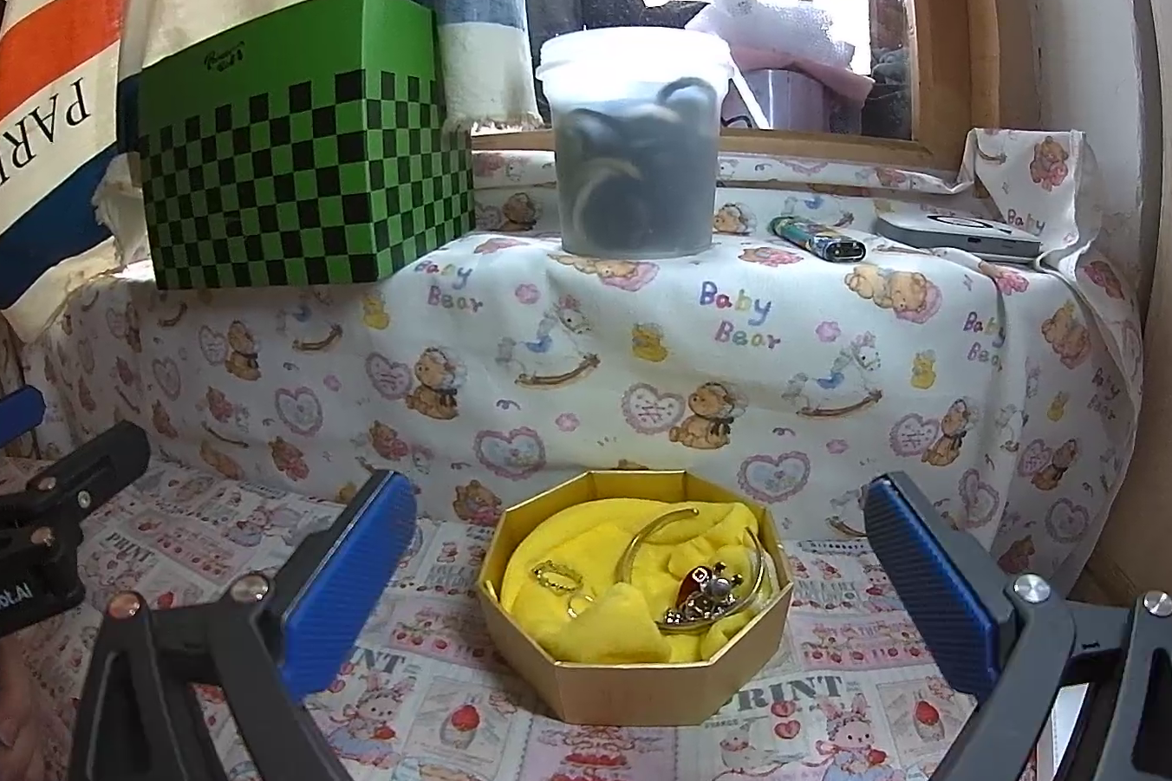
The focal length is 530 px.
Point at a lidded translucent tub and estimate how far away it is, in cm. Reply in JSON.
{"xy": [634, 145], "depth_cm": 22.1}
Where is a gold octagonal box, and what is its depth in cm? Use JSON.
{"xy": [639, 669], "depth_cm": 13.9}
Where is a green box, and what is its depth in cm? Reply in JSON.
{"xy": [301, 153], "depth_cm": 18.7}
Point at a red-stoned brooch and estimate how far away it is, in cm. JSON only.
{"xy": [704, 591], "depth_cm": 18.4}
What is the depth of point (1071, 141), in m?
0.220
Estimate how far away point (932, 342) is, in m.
0.220
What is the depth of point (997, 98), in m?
0.290
